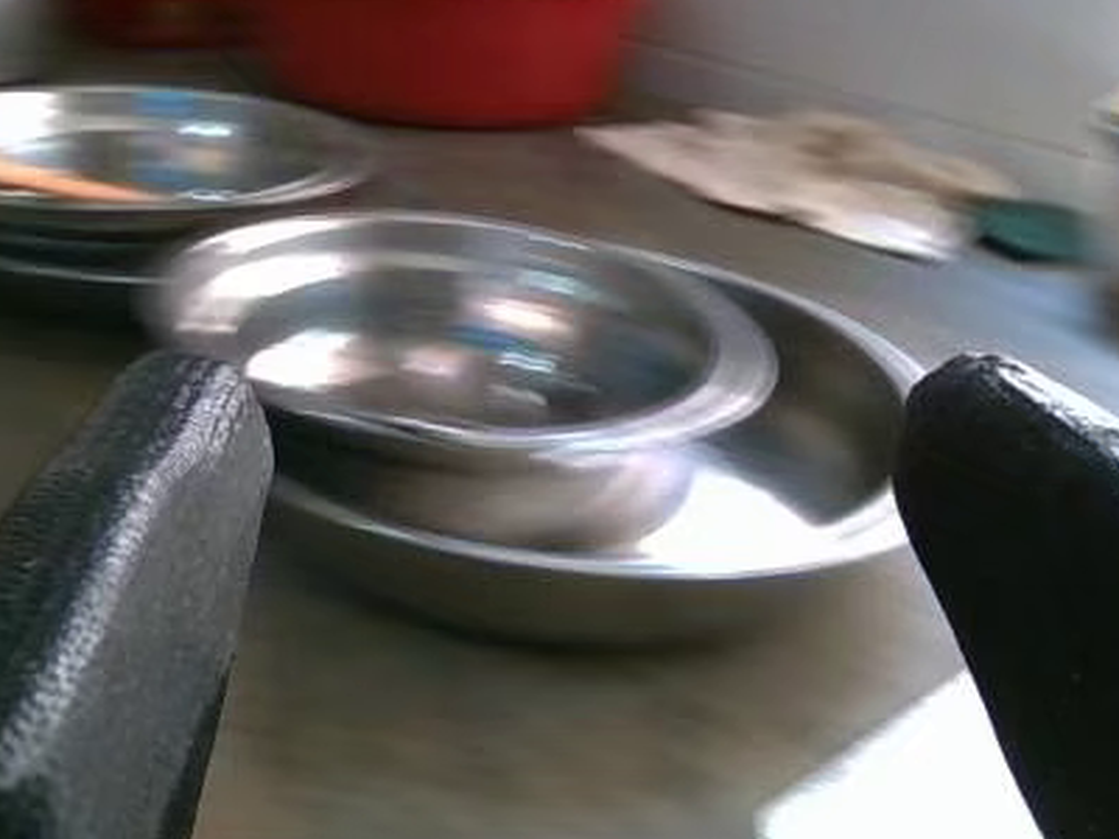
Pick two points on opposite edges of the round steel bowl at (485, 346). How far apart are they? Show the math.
Real size ≈ 14.2 cm
Edge pixels: (161, 288), (761, 397)
Size in the image = √((761 − 161)² + (397 − 288)²) = 610 px
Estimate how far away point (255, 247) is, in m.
0.30
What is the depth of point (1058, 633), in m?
0.08
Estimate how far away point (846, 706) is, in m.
0.23
